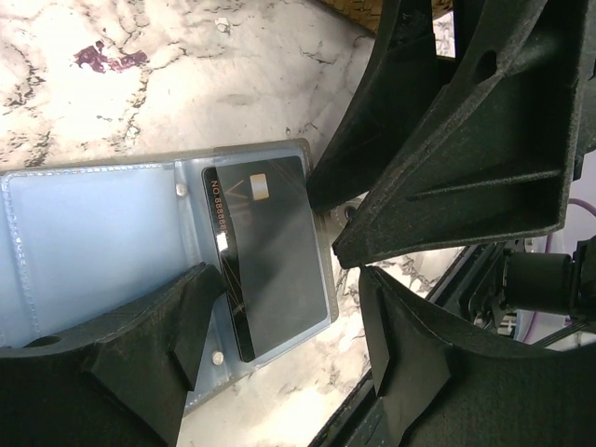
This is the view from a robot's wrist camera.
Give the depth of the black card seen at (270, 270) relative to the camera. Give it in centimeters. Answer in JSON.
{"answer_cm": 16.6}
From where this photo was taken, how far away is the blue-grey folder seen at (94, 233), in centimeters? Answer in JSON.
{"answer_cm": 12.0}
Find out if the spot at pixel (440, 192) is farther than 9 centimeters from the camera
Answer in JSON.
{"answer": true}
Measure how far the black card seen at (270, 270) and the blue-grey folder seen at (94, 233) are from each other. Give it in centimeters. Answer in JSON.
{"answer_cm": 7.4}
